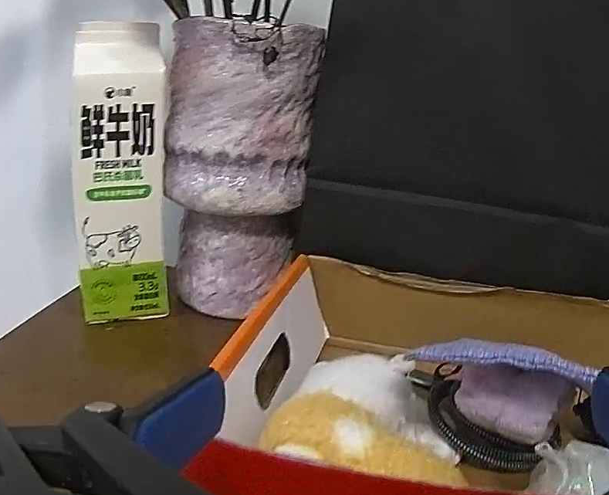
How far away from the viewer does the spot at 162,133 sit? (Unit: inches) 16.8
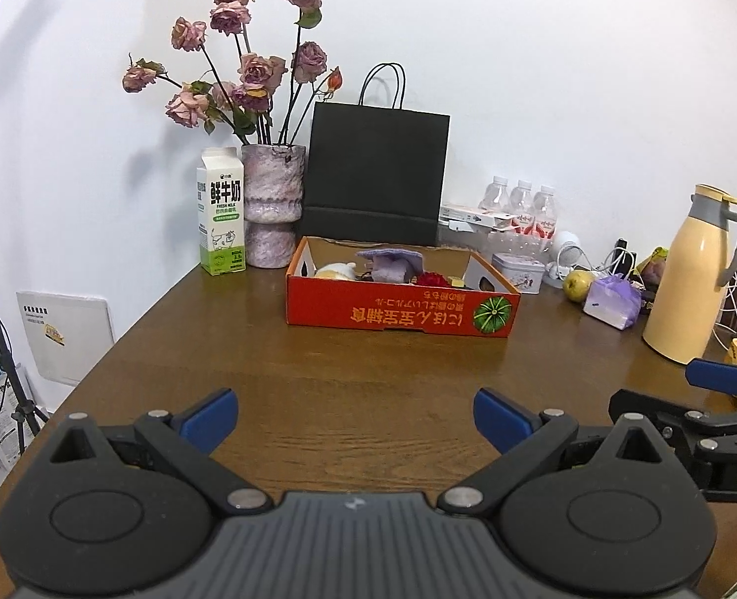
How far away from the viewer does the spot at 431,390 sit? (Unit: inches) 15.5
